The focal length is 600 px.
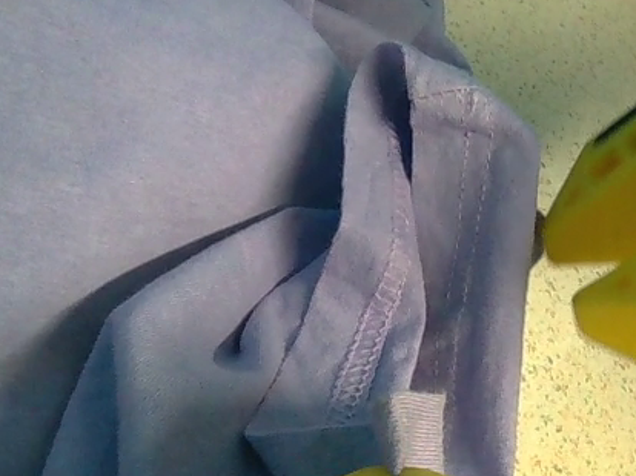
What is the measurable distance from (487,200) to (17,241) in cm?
11.2

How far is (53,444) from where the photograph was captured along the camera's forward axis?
0.401ft

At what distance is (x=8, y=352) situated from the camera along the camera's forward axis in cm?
11.9

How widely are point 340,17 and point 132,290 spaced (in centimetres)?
12.3

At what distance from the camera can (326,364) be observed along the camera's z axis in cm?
14.5

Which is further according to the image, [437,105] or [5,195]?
[437,105]

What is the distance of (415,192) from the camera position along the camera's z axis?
0.16 metres

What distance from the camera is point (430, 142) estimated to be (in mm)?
162

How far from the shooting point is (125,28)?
13.8 cm

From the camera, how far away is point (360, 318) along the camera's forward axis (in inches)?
5.96

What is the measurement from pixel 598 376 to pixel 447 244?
16.2 cm

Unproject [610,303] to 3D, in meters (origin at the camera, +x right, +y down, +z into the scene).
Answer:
(0.071, 0.016, 0.137)

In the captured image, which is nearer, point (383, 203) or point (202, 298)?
point (202, 298)

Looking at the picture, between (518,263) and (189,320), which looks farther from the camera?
(518,263)

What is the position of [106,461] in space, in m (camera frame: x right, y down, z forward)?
(-0.041, 0.044, 0.119)

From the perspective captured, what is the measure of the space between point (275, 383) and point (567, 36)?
37.6cm

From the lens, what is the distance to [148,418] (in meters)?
0.12
